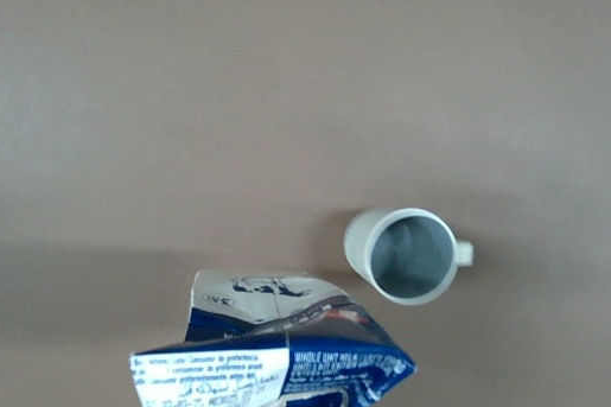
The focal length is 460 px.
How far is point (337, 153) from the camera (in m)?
0.461
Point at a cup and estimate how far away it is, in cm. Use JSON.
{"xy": [406, 252], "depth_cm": 48.2}
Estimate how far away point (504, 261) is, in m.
0.505
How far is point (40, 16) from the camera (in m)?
0.406
